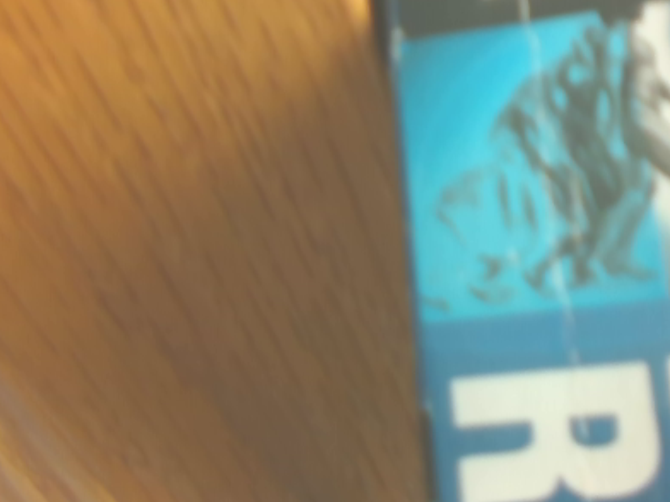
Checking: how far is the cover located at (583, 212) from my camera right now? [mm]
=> 82 mm
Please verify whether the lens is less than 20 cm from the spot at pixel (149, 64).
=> yes
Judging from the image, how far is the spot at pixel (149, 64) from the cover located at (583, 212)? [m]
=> 0.043 m
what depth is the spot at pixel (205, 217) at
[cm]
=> 11.1 cm
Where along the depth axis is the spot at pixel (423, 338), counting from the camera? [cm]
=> 8.3 cm
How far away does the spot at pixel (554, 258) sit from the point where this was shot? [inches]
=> 3.2 in
